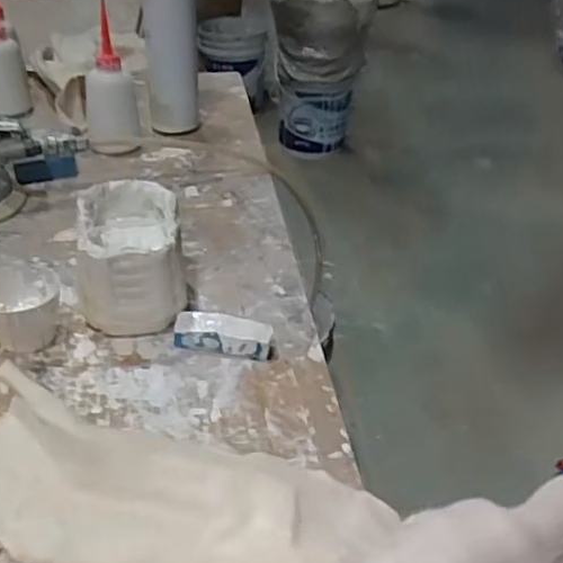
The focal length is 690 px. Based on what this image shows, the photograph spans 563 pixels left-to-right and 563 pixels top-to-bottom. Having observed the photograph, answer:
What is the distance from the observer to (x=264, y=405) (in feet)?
1.612

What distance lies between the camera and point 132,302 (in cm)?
52.0

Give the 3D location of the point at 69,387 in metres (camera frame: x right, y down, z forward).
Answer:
(-0.157, 0.078, 0.493)

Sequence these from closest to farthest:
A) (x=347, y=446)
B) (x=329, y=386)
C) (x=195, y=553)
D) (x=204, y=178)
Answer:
(x=195, y=553) < (x=347, y=446) < (x=329, y=386) < (x=204, y=178)

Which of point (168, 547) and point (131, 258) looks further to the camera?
point (131, 258)

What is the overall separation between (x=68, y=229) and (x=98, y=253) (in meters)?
0.234

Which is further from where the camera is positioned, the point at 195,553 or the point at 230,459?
the point at 230,459

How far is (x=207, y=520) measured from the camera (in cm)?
37.5

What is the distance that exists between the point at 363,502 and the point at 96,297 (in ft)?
0.814

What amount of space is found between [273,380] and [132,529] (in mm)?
171

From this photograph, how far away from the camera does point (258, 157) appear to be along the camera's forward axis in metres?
0.869

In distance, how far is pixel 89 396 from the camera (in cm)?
48.5

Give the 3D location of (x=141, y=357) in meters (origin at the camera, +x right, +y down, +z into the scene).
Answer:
(-0.110, 0.059, 0.527)

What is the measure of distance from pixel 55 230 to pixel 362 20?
2133mm

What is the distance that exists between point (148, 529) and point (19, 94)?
795mm

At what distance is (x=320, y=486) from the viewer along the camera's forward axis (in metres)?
0.424

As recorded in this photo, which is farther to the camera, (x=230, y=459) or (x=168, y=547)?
(x=230, y=459)

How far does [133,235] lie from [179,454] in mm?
235

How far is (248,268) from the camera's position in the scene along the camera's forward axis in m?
0.653

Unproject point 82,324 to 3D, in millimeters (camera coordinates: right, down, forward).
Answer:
(-164, 35, 554)

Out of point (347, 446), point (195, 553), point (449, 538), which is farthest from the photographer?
point (347, 446)

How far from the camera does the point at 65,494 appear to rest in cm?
40.6

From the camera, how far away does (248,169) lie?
83.7 cm
